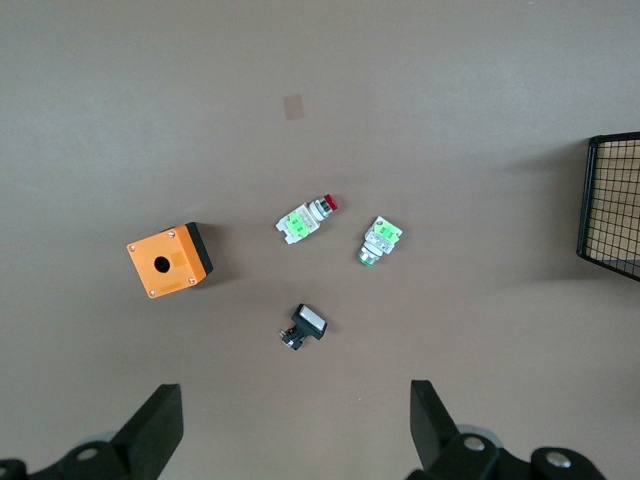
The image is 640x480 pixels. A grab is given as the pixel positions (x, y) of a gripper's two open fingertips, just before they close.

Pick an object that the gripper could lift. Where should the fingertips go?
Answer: [[295, 199], [320, 233]]

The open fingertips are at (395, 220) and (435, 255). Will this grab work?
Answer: No

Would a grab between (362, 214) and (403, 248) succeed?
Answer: Yes

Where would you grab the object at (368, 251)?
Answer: [[358, 230], [394, 252]]

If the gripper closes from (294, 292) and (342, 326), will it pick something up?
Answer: No

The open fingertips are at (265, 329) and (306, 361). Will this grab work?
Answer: No

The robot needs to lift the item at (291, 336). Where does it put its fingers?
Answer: [[282, 305], [329, 340]]

